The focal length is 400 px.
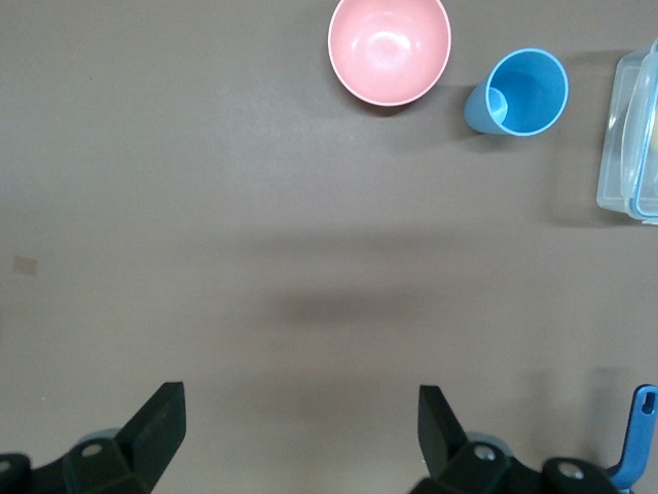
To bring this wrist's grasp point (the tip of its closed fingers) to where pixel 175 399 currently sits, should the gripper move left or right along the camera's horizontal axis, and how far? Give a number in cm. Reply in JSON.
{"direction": "left", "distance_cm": 4.5}

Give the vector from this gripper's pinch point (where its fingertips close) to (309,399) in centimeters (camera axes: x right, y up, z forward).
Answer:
(-2.0, -15.6, 40.3)

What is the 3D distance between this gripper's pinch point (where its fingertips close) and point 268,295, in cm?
38.1

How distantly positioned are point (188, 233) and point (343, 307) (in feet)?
0.748

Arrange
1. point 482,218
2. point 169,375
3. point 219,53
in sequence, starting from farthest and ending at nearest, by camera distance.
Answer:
point 169,375
point 482,218
point 219,53

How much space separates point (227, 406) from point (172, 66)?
18.05 inches

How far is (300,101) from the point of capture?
0.493 meters

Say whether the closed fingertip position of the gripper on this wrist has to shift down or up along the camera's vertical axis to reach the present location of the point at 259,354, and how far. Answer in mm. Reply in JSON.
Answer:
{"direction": "down", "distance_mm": 87}

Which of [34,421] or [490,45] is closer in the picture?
[490,45]

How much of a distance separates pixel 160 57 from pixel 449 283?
1.530ft

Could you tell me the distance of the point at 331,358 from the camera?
555 millimetres

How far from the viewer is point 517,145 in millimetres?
506

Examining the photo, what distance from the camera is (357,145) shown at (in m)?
0.503

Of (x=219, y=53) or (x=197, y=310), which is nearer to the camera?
(x=219, y=53)

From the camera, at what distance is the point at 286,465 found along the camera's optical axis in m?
0.586

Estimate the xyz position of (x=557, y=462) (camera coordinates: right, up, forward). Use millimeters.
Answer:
(58, -55, 100)

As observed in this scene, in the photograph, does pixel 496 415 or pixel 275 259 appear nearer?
pixel 275 259

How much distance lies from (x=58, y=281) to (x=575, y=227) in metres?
0.697

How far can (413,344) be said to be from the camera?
552 mm

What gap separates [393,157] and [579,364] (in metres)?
0.396

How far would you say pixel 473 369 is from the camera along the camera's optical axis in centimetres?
56.1

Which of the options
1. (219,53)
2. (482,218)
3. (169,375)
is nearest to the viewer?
(219,53)

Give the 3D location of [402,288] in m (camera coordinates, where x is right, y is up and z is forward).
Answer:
(0.096, -0.054, 0.538)

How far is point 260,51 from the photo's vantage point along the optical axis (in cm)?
48.2

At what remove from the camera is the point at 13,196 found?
1.675 ft

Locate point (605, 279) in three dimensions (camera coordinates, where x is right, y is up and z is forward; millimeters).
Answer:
(374, -42, 539)

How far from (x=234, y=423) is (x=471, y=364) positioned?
34.9 centimetres
